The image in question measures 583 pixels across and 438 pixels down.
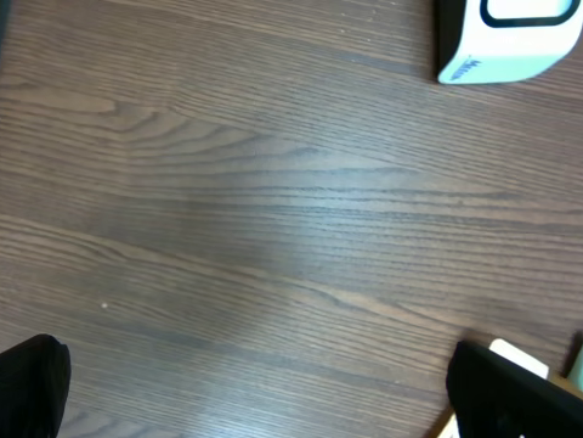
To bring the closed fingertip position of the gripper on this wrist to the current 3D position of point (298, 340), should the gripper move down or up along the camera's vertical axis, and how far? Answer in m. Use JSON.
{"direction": "down", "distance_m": 0.076}

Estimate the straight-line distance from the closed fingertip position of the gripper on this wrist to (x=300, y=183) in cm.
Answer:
27.2

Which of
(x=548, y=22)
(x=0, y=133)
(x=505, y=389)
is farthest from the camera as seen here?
(x=0, y=133)

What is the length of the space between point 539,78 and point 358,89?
165 millimetres

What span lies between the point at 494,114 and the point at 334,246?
0.615 feet

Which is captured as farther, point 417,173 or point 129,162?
point 417,173

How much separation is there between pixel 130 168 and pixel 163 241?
0.072 meters

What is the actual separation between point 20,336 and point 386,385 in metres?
0.340

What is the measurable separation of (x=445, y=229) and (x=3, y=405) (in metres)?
0.359

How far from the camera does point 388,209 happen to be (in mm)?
366

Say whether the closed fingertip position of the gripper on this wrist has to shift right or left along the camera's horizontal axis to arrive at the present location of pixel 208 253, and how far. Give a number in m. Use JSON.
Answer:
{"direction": "left", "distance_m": 0.066}

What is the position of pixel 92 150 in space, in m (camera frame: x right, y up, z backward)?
(-0.179, 0.062, -0.340)

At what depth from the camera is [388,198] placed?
1.200 ft

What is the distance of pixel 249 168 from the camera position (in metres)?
0.354

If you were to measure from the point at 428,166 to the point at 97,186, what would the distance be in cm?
29.9

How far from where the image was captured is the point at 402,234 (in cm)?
36.8

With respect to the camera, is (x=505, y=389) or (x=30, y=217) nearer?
(x=505, y=389)

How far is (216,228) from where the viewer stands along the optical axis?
1.155ft

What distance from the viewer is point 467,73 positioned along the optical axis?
0.344 meters

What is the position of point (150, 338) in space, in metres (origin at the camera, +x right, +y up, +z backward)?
(-0.129, -0.109, -0.348)

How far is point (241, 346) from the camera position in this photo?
1.170ft

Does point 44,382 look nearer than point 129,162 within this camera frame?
Yes

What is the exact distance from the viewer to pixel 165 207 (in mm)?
347

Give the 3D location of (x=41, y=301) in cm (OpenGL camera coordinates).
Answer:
(-22.7, -7.5, -33.8)

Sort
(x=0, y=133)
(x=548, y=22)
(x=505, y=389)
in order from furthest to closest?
(x=0, y=133) > (x=548, y=22) > (x=505, y=389)

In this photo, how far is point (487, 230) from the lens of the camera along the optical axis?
0.375m

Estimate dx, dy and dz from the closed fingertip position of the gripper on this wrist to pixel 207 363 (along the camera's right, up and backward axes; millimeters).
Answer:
(-67, -97, -259)
